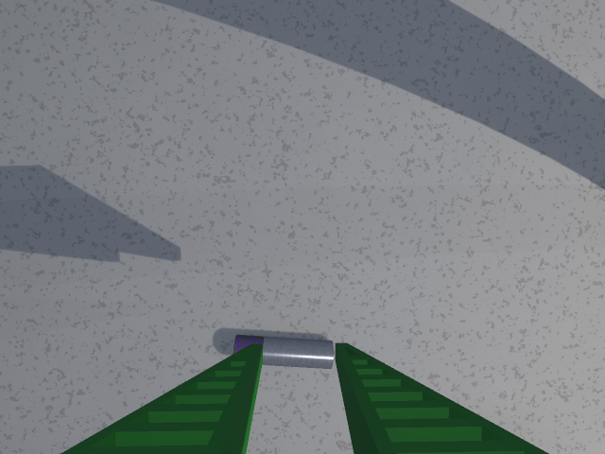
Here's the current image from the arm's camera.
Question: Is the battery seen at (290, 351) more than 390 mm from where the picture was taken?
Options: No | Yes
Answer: No

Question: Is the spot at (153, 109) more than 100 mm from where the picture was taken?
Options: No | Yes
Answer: Yes

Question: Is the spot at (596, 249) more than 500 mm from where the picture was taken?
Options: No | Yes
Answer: No

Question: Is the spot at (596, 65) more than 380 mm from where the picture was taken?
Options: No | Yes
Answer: No

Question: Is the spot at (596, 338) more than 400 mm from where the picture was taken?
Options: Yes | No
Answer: No

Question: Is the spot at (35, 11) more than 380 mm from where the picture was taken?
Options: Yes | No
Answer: No

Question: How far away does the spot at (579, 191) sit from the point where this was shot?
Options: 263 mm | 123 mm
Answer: 263 mm

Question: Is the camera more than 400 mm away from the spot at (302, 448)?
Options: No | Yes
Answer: No

